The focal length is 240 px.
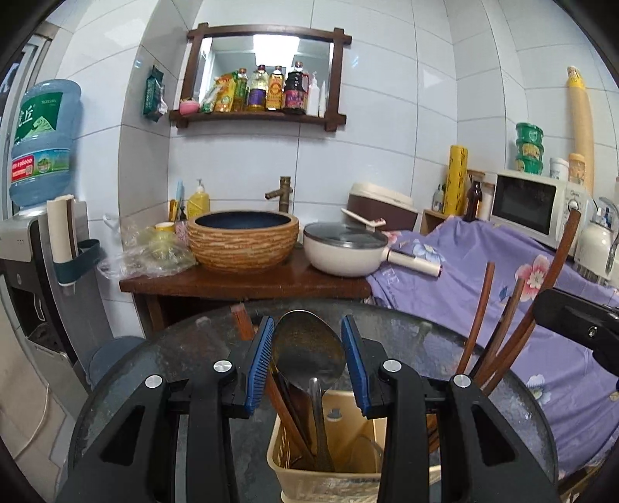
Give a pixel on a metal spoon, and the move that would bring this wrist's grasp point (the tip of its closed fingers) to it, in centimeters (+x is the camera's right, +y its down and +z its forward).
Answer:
(307, 348), offset (-0.1, 1.2, -1.0)

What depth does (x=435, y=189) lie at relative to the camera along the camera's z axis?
112.7 cm

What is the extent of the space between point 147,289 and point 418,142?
1334mm

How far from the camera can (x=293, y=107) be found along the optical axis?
783mm

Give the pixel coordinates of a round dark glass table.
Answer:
[162, 356]

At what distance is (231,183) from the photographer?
0.964 m

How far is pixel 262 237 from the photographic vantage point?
2.122ft

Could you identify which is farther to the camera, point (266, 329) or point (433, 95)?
point (433, 95)

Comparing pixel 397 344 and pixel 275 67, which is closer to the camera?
pixel 397 344

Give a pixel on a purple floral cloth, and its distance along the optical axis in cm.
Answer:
[479,271], 69.1 cm

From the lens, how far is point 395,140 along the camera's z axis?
1006mm

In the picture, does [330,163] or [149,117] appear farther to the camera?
[330,163]

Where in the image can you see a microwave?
(537, 205)

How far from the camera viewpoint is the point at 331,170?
101.8 centimetres

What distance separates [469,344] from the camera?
147 mm

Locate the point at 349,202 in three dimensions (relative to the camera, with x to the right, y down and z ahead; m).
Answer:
(0.169, -0.244, 0.973)

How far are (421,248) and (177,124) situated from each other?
3.605 ft

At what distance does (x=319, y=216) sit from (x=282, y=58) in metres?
0.800

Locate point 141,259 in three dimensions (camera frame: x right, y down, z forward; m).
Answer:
(-0.529, -0.004, 0.612)

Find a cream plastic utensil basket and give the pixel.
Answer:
(325, 480)

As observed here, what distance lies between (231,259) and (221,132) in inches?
24.50

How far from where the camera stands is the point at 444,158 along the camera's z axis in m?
1.072

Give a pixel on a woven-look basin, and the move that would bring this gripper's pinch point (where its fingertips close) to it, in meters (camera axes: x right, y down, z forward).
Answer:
(243, 240), offset (-0.177, -0.089, 0.495)
